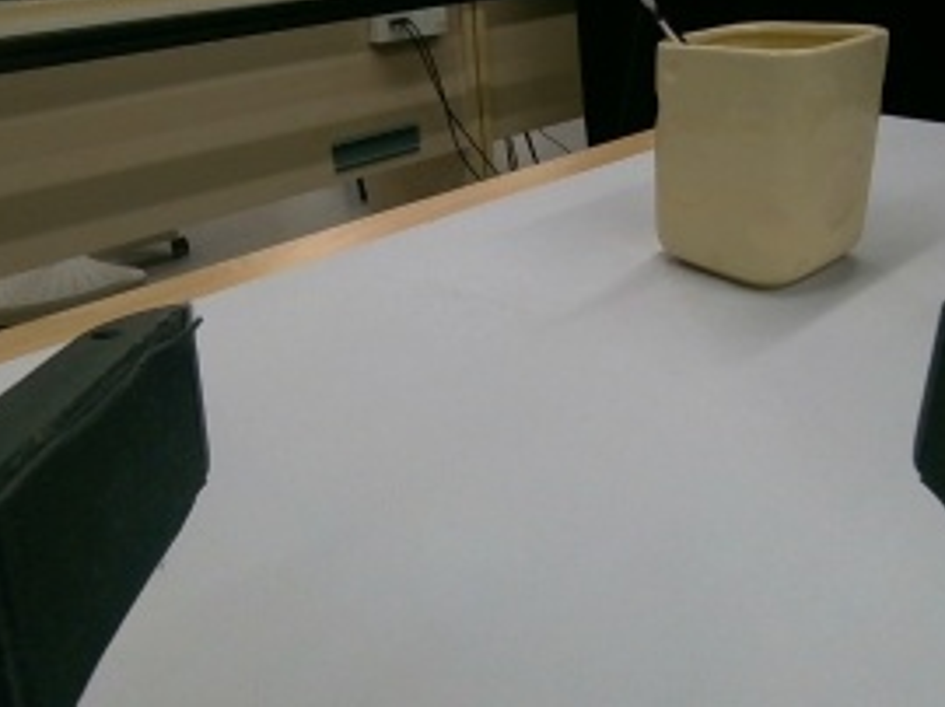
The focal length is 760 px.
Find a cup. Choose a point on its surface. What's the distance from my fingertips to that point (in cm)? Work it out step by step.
Where the fingertips would meet: pixel (542, 337), depth ≈ 11.4 cm
Cup: pixel (768, 85), depth ≈ 31.2 cm
Ahead = object depth − fingertip depth = 31.2 − 11.4 = 19.8 cm
Right of the fingertips ≈ 11.0 cm
Down from the fingertips ≈ -9.0 cm
Straight-line distance = √(ahead² + right² + down²) = √(19.8² + 11.0² + (-9.0)²) = 24.4 cm
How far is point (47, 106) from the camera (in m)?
1.220
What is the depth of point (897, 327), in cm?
31.6
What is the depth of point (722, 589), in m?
0.201
